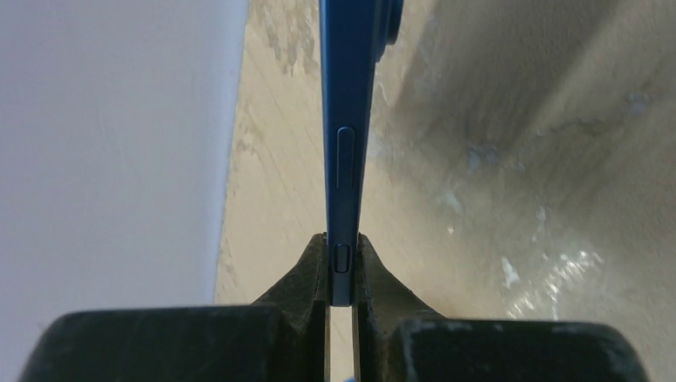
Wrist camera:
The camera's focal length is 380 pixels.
the spot at (x=530, y=283) depth ... 14.6 centimeters
the spot at (x=662, y=13) range from camera ... 9.4 centimeters
distance between the spot at (x=350, y=289) and the spot at (x=58, y=209) ... 34.9 centimeters
camera depth of the spot at (x=350, y=289) ... 12.0 centimeters
the spot at (x=519, y=299) / the spot at (x=576, y=283) distance ... 2.7 centimeters
depth difference (the spot at (x=212, y=289) farther than the spot at (x=576, y=283)) ... 55.0 centimeters
measured distance the spot at (x=662, y=13) to the spot at (x=530, y=283) ... 9.7 centimeters
farther of the spot at (x=519, y=299) and the spot at (x=58, y=209) ... The spot at (x=58, y=209)
